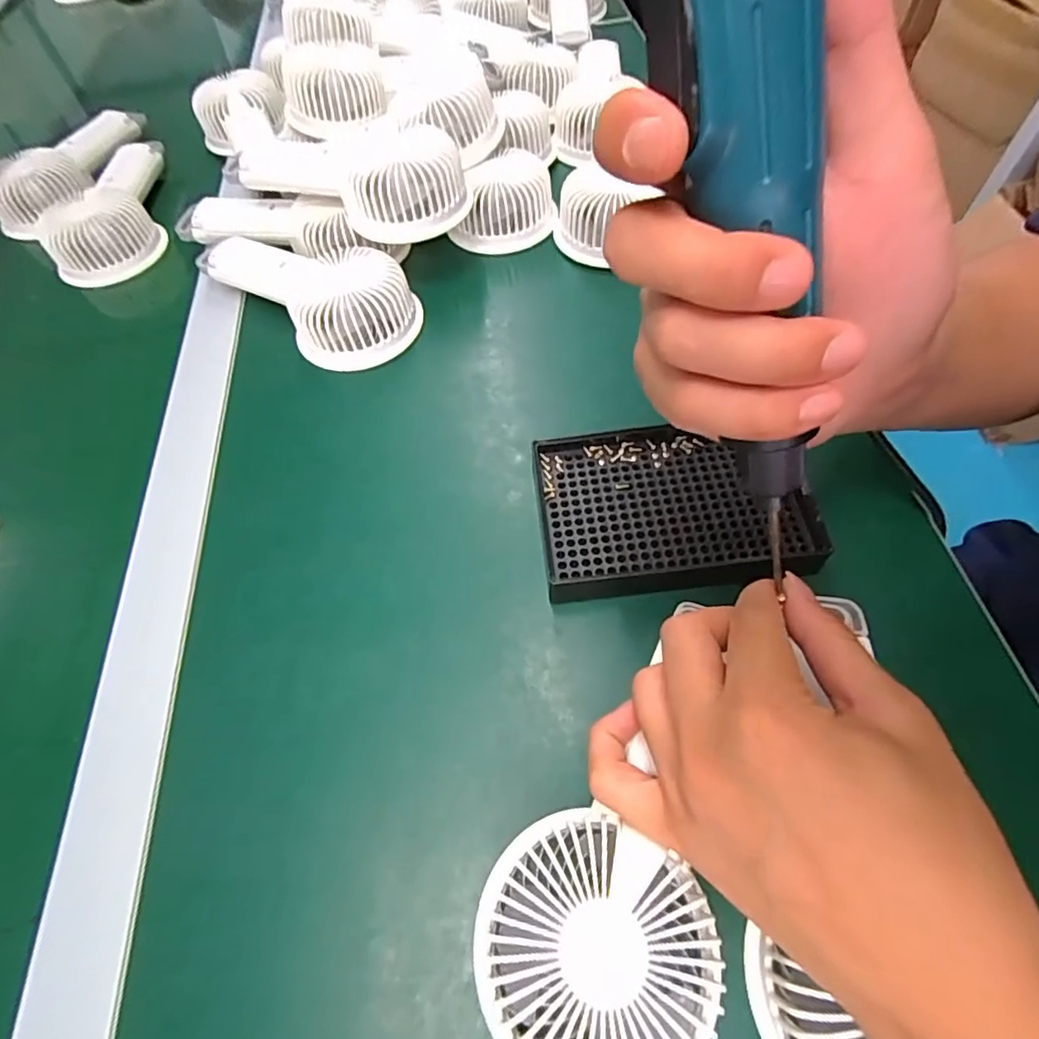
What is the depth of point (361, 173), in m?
0.39
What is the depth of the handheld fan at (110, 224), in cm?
49.0
